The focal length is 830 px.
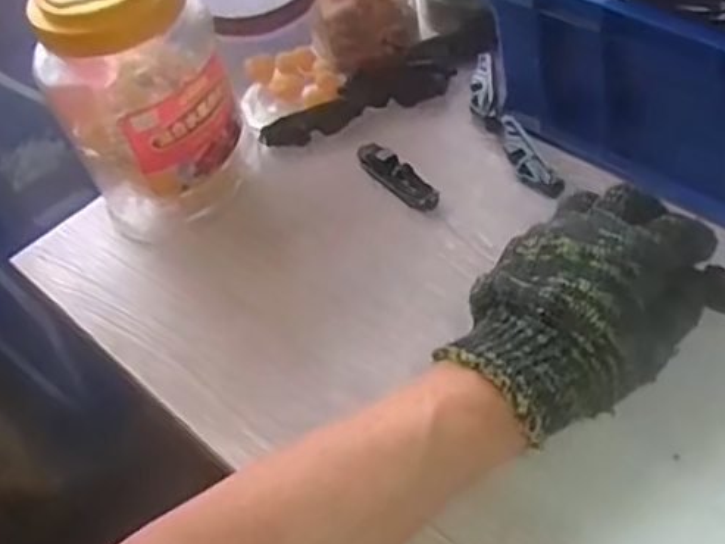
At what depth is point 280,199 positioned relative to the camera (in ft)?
1.909

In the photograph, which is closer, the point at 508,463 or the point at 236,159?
the point at 508,463

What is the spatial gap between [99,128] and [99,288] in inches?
4.06

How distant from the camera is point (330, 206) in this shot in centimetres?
57.4

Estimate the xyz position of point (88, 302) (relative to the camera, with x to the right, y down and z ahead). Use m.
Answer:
(-0.175, 0.019, 0.549)

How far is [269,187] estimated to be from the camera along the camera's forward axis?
58.9cm

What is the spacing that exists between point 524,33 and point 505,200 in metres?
0.107

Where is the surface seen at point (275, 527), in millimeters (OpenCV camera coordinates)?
(-35, 103, 342)

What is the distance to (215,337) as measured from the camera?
509 mm

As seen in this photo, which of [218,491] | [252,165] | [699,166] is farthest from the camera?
[252,165]

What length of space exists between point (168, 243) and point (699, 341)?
34.2cm

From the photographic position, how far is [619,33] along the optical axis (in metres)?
0.455

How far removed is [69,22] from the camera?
1.594 feet

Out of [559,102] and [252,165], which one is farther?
[252,165]

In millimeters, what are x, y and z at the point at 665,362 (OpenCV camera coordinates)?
(154, 46, 415)

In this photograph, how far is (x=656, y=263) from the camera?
1.319 feet

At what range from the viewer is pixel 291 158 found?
2.006ft

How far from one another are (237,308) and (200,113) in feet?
0.405

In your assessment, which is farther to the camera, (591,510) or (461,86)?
(461,86)

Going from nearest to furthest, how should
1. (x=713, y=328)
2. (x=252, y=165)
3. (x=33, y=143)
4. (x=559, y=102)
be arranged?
(x=713, y=328) < (x=559, y=102) < (x=252, y=165) < (x=33, y=143)

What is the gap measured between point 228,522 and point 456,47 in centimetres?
43.6

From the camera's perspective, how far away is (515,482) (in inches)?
15.97
